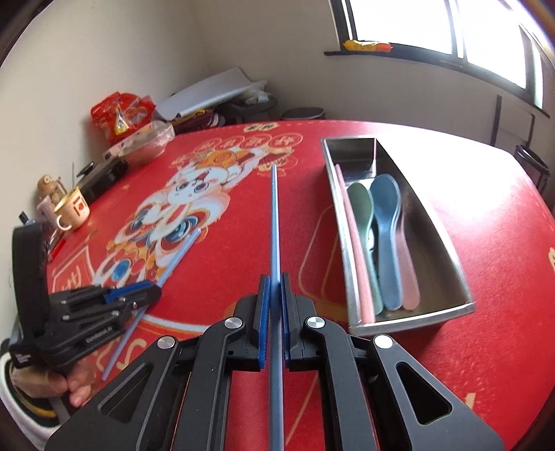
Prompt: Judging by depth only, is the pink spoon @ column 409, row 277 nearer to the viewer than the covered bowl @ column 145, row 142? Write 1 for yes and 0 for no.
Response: 1

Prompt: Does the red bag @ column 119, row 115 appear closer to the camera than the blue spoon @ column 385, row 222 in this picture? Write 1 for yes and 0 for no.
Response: 0

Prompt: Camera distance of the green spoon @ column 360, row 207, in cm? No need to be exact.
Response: Roughly 21 cm.

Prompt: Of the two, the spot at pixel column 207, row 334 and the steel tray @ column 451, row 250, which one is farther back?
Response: The steel tray @ column 451, row 250.

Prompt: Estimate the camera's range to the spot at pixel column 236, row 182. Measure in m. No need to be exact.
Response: Roughly 0.34 m.

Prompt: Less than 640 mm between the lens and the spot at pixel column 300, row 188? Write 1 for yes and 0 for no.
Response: 1

